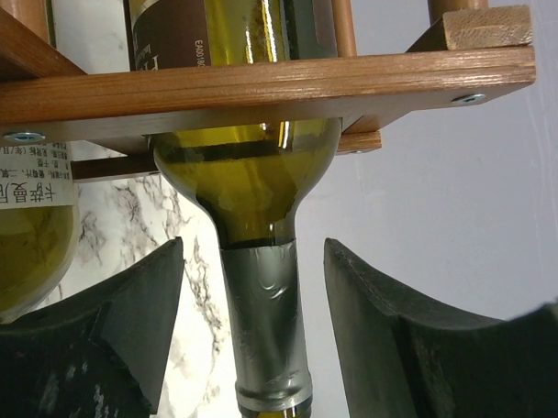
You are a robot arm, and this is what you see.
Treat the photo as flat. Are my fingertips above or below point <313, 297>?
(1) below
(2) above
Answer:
2
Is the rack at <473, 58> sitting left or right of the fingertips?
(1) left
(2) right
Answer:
2
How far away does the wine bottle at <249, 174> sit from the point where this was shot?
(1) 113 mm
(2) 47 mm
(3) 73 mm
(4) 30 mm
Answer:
1
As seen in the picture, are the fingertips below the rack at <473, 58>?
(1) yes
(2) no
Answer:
1
